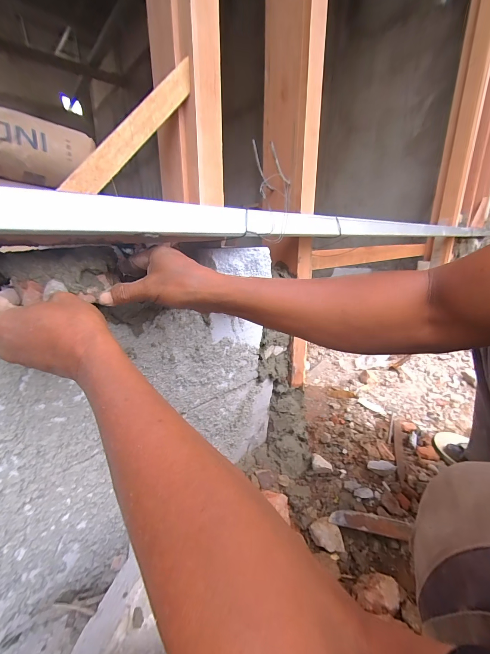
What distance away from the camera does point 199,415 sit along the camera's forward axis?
1.685 ft

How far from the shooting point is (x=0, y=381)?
0.986 feet

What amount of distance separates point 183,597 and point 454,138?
229.0cm

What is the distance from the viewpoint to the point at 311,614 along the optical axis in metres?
0.110

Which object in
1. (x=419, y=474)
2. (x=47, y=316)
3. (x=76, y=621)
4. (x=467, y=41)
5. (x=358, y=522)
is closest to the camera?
(x=47, y=316)

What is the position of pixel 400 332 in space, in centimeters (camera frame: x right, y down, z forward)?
(16.4, 0.6, 29.0)

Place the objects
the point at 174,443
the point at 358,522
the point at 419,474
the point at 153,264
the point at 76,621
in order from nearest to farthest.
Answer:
the point at 174,443
the point at 153,264
the point at 76,621
the point at 358,522
the point at 419,474

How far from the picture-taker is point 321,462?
64.0cm

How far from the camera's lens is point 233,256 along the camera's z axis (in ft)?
1.353

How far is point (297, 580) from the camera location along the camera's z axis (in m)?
0.119

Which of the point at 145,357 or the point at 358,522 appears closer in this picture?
the point at 145,357

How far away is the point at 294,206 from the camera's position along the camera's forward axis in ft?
1.952

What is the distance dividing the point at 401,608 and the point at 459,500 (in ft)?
1.189

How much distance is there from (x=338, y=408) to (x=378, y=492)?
0.935ft

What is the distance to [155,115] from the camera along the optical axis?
0.339 m

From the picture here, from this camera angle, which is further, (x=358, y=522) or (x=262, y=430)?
(x=262, y=430)

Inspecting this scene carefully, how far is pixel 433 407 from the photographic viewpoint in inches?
32.62

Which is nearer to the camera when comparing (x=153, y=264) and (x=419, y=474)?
(x=153, y=264)

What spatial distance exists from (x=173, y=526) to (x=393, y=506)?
0.601 metres

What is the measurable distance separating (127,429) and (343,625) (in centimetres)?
14.2

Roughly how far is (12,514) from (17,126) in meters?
0.672

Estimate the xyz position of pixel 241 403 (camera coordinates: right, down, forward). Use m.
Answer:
(-0.008, 0.163, 0.592)

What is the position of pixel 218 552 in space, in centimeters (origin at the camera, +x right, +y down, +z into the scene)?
(-1.1, 9.8, 12.0)
